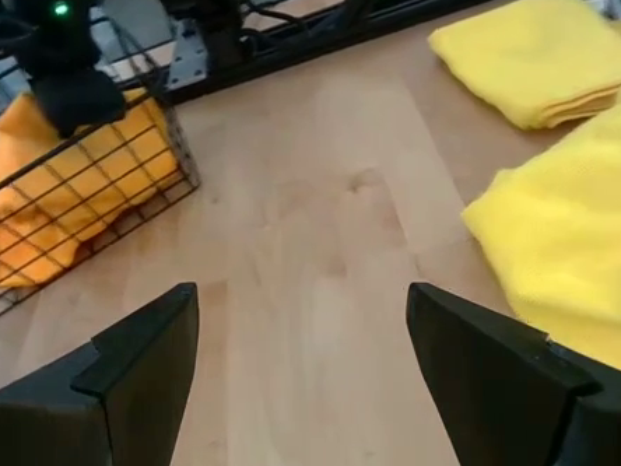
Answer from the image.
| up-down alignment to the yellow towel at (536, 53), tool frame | 6.8 cm up |
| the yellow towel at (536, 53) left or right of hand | right |
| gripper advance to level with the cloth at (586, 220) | 14.0 cm |
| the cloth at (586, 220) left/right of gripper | right |
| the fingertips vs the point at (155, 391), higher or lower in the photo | higher |
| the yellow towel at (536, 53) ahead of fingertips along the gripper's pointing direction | 30.1 cm |
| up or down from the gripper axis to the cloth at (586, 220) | down |
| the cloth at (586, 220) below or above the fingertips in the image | above |
